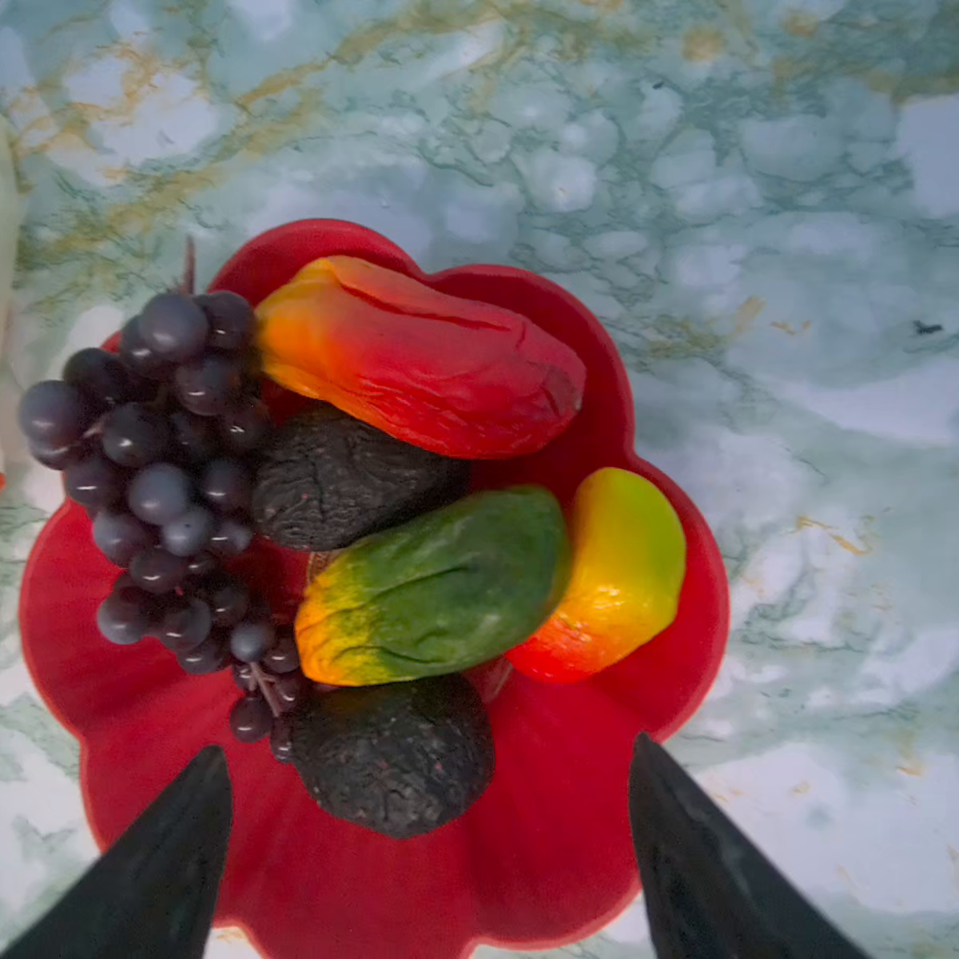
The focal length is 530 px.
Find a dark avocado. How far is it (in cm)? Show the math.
Pixel: (391, 747)
Opposite edges: (299, 773), (493, 747)
Span in the image = sqrt((493 - 299)**2 + (773 - 747)**2) = 196 px
Actual span ~ 7.1 cm
Distance = focal length * actual span / span in the image = 530 * 7.1 / 196 = 19.2 cm
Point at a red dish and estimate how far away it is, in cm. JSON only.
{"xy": [524, 873], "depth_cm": 18.6}
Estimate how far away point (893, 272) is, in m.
0.201
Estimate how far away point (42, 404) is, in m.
0.154
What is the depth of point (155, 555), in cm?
18.0
